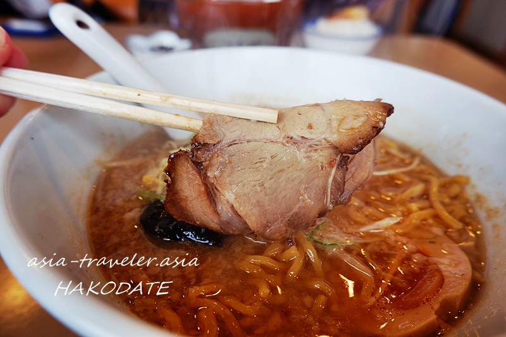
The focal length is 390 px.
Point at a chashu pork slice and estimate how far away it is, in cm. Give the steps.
Position in the image: (274, 168)
Opposite edges: (164, 202), (392, 111)
Apparent size = √((392 − 164)² + (202 − 111)²) = 245 px
Real size ≈ 9.3 cm
Depth = focal length × real size ÷ apparent size = 390 × 9.3 ÷ 245 = 14.8 cm
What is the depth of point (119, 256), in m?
0.160
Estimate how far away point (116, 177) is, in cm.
20.1
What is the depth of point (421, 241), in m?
0.177
